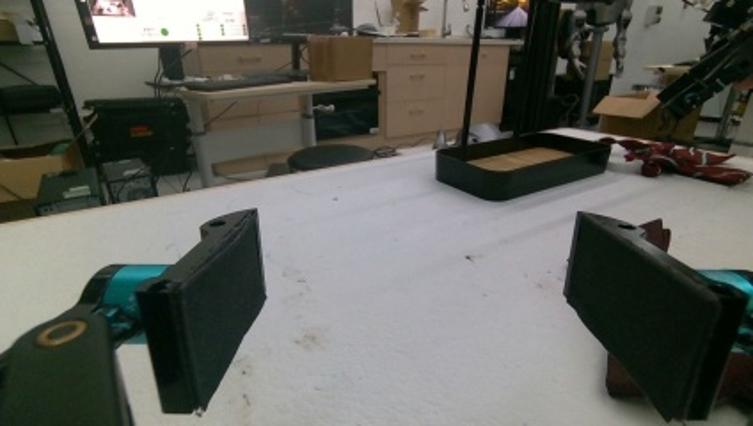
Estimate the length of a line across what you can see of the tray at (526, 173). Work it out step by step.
Actual size: about 20.0 cm
Edge pixels: (438, 180), (610, 151)
Size in pixels = sqrt((610 - 438)^2 + (180 - 151)^2) = 174 px
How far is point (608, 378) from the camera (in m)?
0.160
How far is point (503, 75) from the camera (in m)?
3.205
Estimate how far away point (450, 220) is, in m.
0.327
